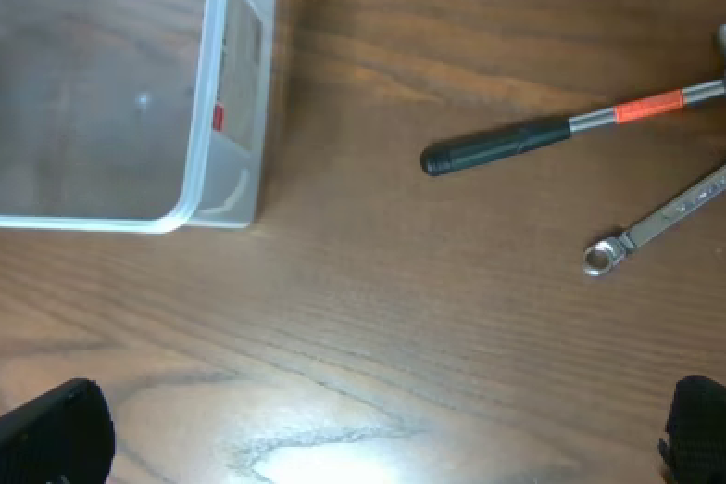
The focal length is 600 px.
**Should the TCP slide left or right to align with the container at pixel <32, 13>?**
Should be left.

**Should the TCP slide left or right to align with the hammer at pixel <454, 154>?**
Should be right.

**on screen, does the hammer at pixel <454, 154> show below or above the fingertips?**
The hammer at pixel <454, 154> appears above the fingertips in the picture.

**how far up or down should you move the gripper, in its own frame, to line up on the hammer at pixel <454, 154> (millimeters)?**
Shift 42mm down.

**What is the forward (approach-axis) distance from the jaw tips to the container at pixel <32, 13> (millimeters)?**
362mm or so.

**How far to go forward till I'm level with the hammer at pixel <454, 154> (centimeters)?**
About 24.8cm, forward only.

